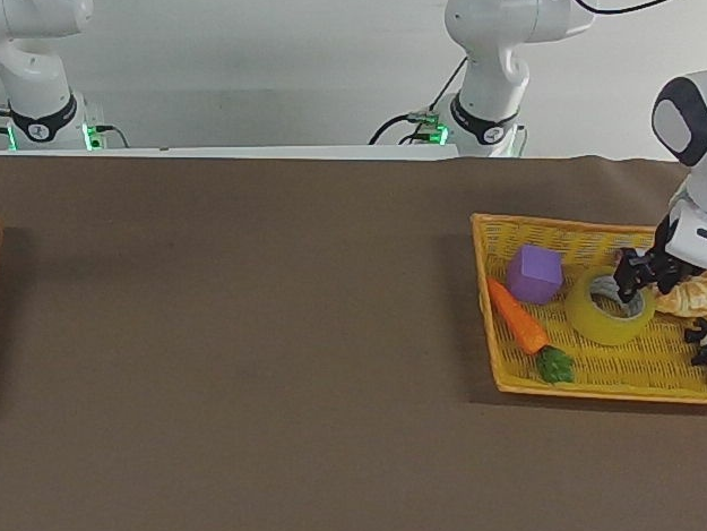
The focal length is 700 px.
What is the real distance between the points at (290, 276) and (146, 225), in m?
0.257
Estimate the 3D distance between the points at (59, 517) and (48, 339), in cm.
26.8
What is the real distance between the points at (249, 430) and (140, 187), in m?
0.493
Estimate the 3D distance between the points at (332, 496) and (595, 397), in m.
0.391
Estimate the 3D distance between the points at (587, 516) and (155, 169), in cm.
85.6
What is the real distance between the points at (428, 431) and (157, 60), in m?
1.252
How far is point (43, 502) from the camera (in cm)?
88.1
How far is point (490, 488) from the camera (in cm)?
90.2
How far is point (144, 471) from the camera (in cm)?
90.4
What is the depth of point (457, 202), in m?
1.192
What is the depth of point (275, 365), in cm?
100.2
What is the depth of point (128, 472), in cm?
90.5
